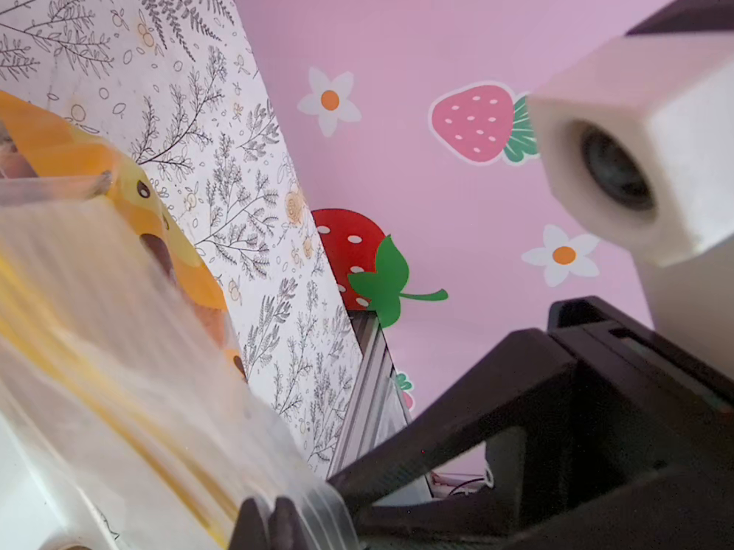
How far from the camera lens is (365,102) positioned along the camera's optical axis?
1.493 ft

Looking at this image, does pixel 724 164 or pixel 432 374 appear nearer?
pixel 724 164

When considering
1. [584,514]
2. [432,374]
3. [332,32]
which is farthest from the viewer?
[432,374]

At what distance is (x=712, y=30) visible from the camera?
3.44 inches

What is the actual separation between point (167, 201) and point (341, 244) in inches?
11.67

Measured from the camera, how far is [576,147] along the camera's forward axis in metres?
0.101

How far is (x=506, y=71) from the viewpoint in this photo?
1.377 feet

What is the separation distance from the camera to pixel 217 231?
1.024ft

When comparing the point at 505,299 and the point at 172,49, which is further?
the point at 505,299

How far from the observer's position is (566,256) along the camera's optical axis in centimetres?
50.3

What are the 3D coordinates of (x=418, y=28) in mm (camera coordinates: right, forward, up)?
(40, 412, 192)

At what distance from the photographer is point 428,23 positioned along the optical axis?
0.408 m

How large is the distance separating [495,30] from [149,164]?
11.51 inches

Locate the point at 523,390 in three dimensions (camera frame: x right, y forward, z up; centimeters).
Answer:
(3.7, 13.5, -2.6)

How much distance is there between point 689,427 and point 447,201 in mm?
392

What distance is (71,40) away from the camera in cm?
21.2

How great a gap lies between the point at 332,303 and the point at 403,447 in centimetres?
34.8

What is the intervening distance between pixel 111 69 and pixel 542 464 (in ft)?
0.816

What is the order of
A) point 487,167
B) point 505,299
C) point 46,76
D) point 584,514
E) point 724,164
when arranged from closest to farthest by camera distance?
point 724,164, point 584,514, point 46,76, point 487,167, point 505,299

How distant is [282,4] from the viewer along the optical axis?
417 millimetres

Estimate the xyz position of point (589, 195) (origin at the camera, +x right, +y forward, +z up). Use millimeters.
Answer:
(41, 104, 15)

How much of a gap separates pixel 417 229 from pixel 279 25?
231mm

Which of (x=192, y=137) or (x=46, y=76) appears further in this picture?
(x=192, y=137)
